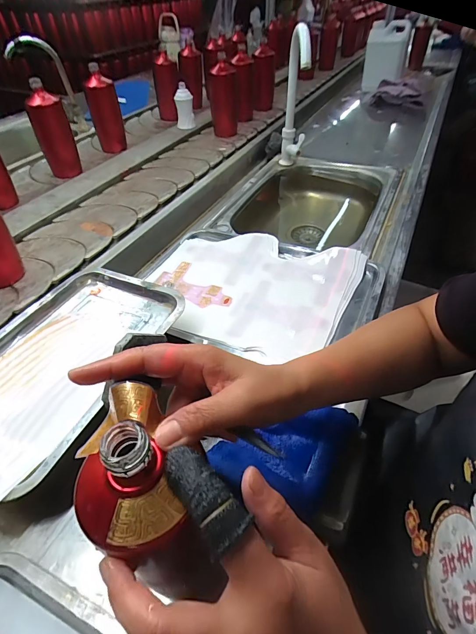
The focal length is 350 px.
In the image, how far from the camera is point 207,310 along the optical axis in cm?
55.5

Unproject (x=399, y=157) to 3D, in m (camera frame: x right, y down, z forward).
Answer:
(0.466, -0.461, 1.015)

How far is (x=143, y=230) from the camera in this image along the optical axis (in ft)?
2.30

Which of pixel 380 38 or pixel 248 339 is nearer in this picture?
pixel 248 339

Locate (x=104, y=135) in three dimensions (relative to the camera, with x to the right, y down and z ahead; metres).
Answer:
(-0.399, -0.545, 1.056)

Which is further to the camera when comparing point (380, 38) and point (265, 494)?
point (380, 38)

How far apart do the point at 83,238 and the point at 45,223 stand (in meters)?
0.13

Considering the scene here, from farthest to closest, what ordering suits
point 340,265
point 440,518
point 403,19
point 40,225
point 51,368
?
point 403,19, point 40,225, point 340,265, point 51,368, point 440,518

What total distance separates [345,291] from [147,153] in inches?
30.28

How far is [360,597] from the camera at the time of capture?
327 mm

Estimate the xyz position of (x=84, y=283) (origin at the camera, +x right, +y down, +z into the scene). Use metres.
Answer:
(-0.239, -0.052, 0.548)

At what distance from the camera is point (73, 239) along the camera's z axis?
27.87 inches

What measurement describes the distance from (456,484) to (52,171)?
3.626ft

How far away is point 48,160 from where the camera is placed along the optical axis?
94.6 centimetres

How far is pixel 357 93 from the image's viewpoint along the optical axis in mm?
1549

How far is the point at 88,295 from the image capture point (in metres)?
0.54

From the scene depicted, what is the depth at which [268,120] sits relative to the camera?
1183mm

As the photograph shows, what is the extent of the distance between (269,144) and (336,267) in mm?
620

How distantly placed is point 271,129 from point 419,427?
965 millimetres

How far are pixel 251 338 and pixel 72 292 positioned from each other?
0.924ft

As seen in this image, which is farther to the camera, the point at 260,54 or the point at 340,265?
the point at 260,54

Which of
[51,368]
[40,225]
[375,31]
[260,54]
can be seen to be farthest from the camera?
[375,31]

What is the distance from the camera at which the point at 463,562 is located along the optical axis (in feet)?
0.76
